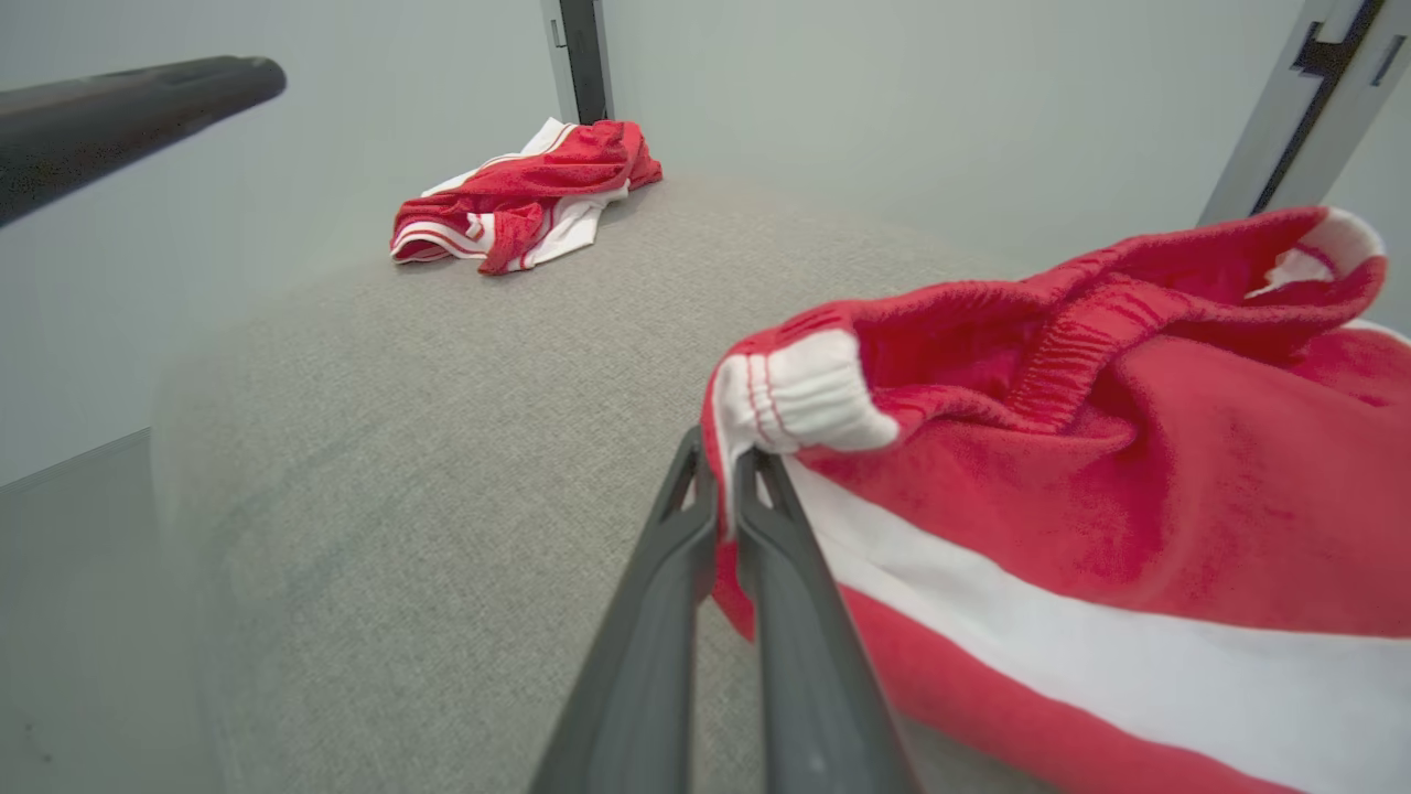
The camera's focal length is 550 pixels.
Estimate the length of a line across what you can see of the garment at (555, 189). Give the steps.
Real size ≈ 19.0 cm
Opposite edges: (434, 260), (643, 139)
Apparent size = sqrt((643 - 434)^2 + (260 - 139)^2) = 241 px
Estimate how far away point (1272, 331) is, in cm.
14.5
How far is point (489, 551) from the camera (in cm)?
20.4
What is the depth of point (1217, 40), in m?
0.441
